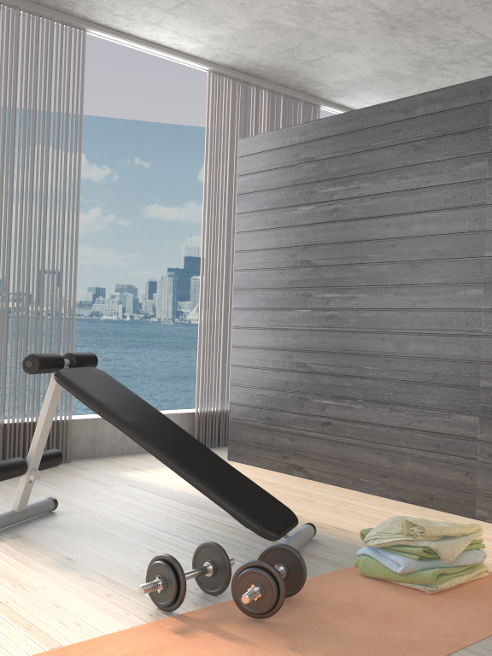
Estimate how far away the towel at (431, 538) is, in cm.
280.2
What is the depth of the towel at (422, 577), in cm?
278.9
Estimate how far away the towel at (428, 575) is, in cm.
278.1
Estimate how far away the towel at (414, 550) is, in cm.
282.9
